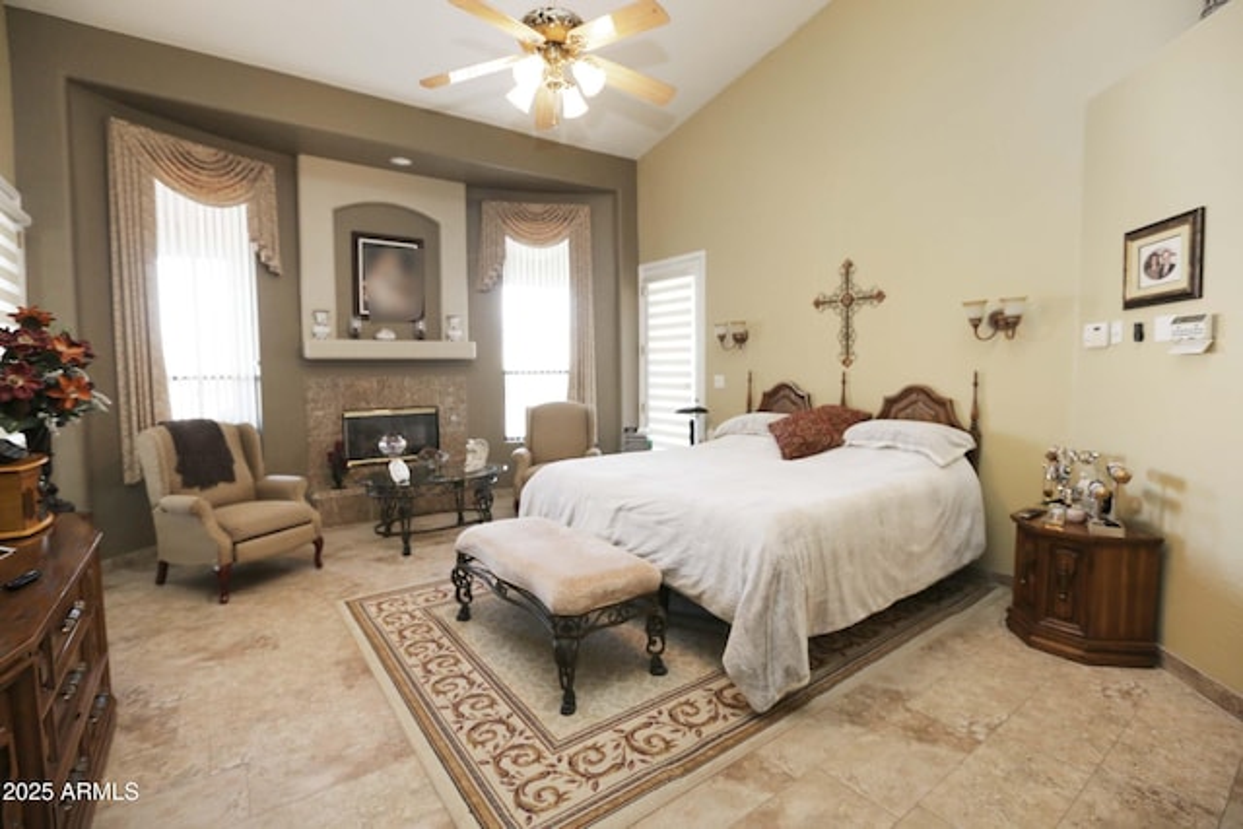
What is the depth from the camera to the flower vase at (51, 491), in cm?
209.6
